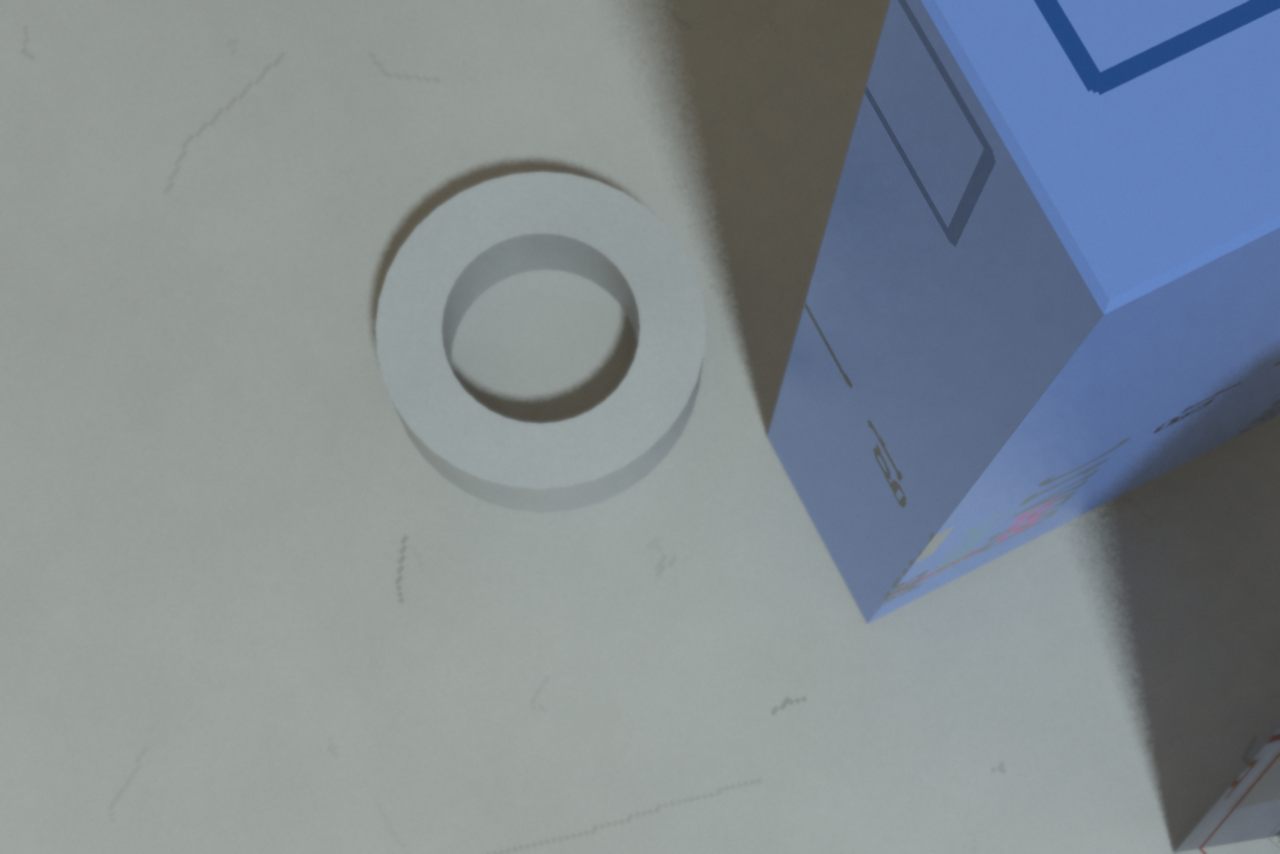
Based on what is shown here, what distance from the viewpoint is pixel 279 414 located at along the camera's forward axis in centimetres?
35.4

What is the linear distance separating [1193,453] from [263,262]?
0.525ft

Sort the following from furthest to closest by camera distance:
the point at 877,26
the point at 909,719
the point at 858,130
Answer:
1. the point at 877,26
2. the point at 909,719
3. the point at 858,130

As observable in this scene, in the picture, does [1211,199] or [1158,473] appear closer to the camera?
[1211,199]

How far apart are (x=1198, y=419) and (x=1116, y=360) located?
0.322 ft

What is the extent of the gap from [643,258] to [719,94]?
4.3 cm

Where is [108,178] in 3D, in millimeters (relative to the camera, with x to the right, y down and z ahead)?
(-92, -43, 364)

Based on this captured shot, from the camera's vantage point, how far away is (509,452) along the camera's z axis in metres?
0.33

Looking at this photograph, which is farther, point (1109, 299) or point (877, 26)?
point (877, 26)

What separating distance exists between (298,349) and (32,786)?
0.08 meters

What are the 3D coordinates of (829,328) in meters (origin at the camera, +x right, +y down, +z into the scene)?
(0.025, -0.013, 0.272)

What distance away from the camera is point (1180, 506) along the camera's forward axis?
0.35 m

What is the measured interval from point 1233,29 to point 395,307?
0.601ft

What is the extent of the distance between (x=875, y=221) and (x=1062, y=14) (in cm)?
5.0

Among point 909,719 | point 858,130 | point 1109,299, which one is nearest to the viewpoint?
point 1109,299

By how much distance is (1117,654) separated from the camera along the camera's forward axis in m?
0.34

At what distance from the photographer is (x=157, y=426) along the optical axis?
353 mm

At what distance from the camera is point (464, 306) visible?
0.35m

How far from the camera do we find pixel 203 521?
0.35m

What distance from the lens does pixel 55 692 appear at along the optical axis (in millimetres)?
343

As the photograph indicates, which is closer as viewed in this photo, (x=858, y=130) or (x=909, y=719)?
(x=858, y=130)

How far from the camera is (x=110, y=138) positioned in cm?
36.6

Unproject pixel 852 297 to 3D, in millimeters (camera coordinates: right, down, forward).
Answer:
(26, -16, 253)
